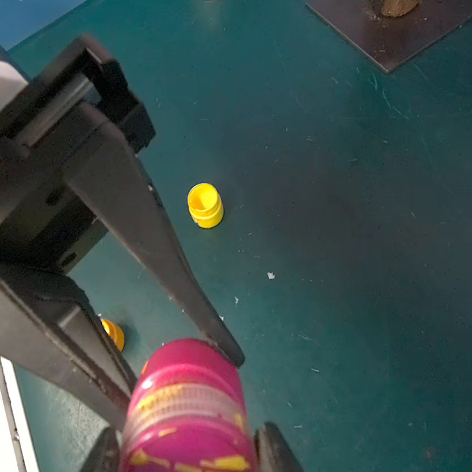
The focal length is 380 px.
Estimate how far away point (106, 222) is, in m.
0.115
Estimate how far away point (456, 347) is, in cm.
30.7
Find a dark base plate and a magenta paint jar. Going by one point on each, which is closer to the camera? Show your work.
Dark base plate: pixel (391, 40), depth ~ 43.0 cm
Magenta paint jar: pixel (189, 452), depth ~ 8.2 cm
Depths: 8.2 < 43.0
Answer: magenta paint jar
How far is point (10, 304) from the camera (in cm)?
10.9
